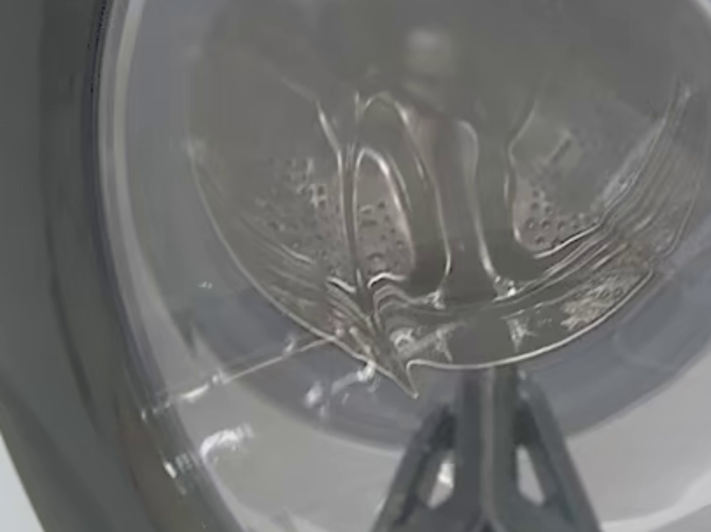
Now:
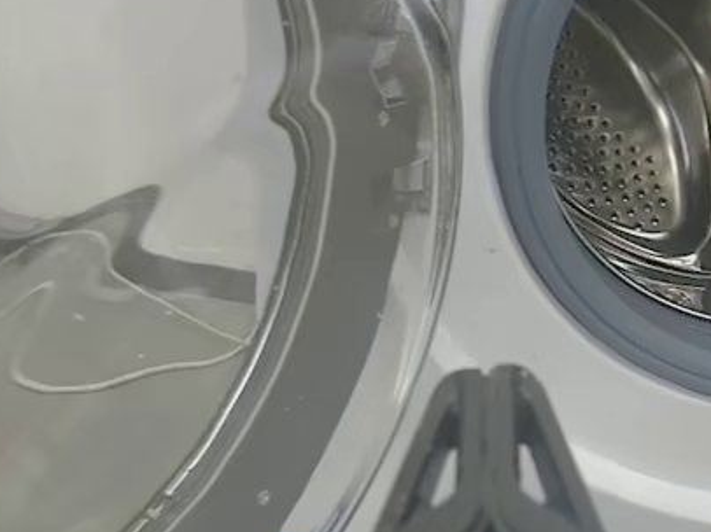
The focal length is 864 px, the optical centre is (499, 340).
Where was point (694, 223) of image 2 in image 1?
[430, 261]
